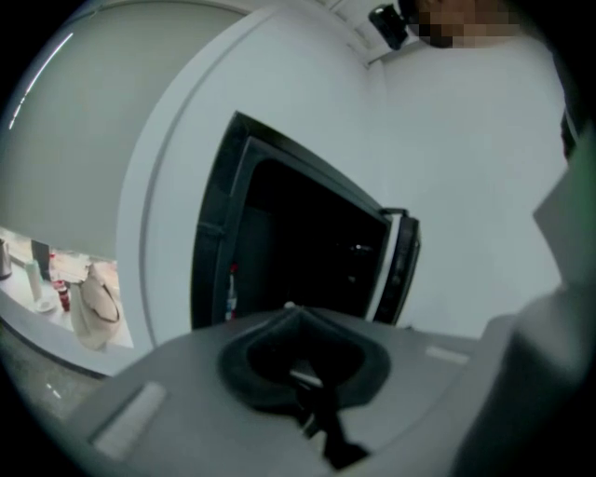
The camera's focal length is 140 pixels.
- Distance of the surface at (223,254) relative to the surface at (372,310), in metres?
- 0.36 metres
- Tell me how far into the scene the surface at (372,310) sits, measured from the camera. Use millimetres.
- 309 millimetres
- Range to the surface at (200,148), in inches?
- 14 inches
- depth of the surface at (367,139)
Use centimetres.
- 77 centimetres
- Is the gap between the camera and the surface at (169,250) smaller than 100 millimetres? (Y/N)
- N
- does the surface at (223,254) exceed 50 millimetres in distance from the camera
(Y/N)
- Y
